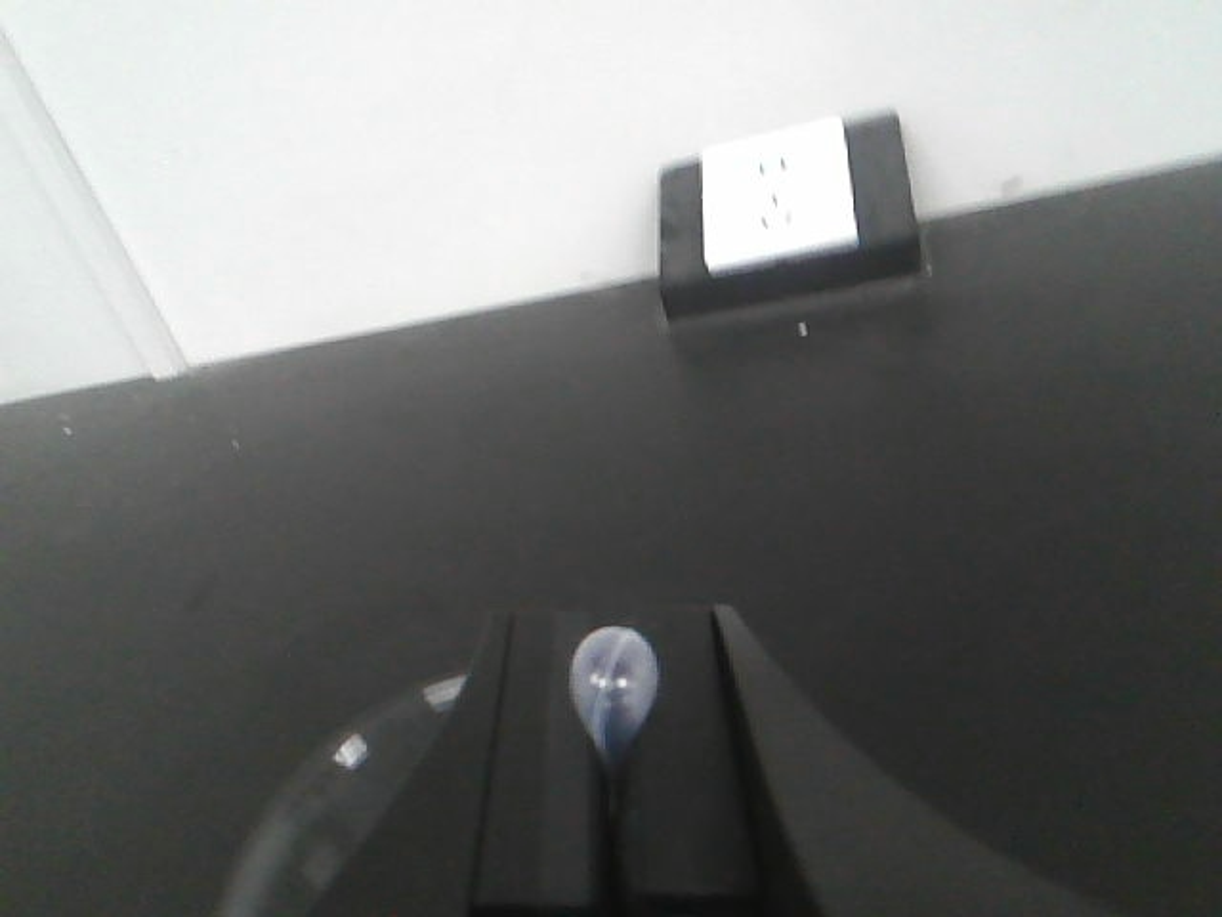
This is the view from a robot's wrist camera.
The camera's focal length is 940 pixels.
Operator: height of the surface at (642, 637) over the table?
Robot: 15.2 cm
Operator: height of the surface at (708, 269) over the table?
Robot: 2.5 cm
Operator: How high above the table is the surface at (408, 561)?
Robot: 0.0 cm
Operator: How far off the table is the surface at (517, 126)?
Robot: 11.4 cm
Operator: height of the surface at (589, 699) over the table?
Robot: 15.5 cm
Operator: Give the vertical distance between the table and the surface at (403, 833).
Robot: 16.3 cm
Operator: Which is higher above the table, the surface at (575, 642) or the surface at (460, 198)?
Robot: The surface at (575, 642)
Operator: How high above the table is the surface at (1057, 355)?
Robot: 0.0 cm
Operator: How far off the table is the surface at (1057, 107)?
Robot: 4.9 cm
